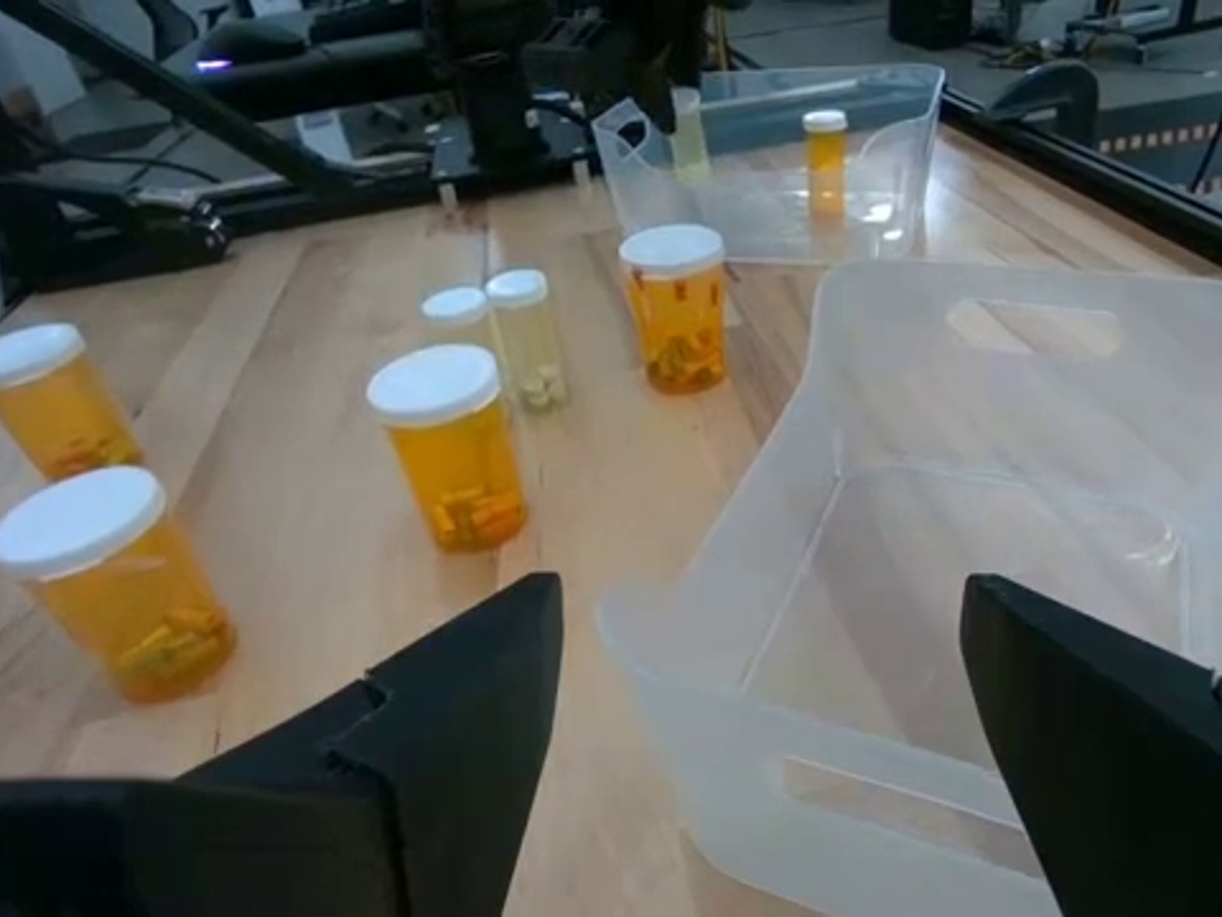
(1) How do I get the white cap at x=80, y=520 to the location of the pill bottle at x=436, y=390? Answer in camera directions: left/right, up/down, forward/back. Roughly is fine.
Solution: Right 90 mm, then up 41 mm, then forward 41 mm.
(2) Does the width of the pill bottle at x=436, y=390 exceed 27 mm?
Solution: Yep.
